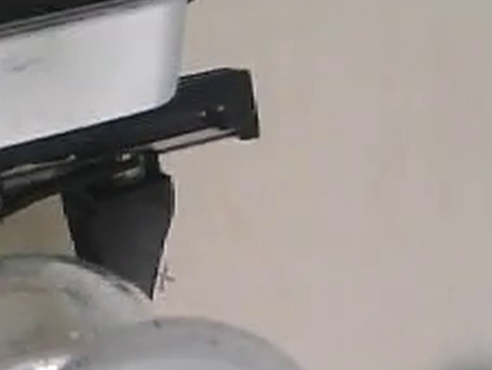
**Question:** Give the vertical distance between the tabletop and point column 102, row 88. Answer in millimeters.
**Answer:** 170

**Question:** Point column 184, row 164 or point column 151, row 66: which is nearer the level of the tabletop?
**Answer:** point column 184, row 164

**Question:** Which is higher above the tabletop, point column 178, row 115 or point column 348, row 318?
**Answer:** point column 178, row 115

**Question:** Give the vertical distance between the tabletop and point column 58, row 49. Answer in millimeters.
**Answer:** 175

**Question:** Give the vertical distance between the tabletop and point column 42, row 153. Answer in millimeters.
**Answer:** 106

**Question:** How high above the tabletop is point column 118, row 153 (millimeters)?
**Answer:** 96

